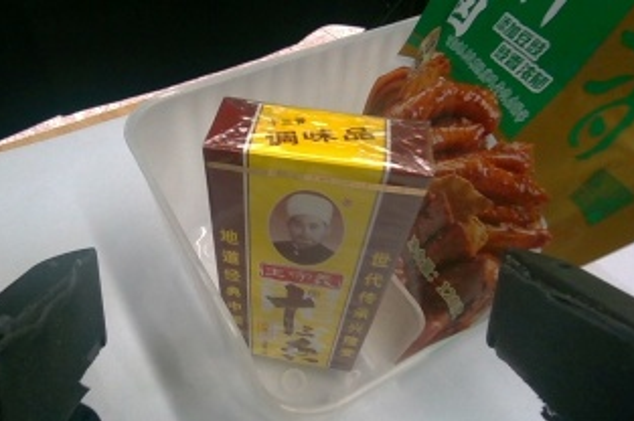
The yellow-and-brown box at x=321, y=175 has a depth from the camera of 4.5 inches.
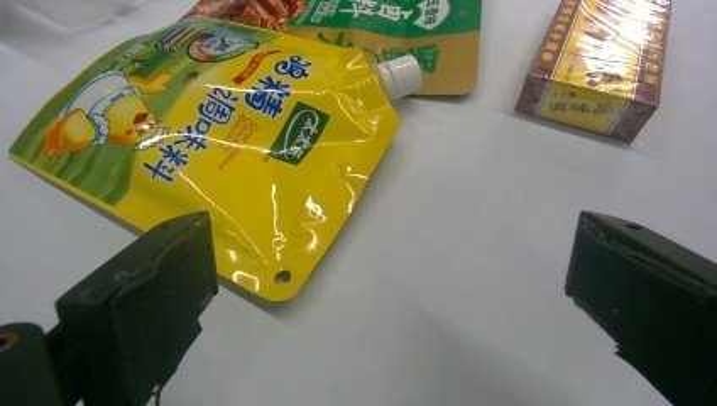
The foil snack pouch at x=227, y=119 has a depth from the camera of 7.4 inches.
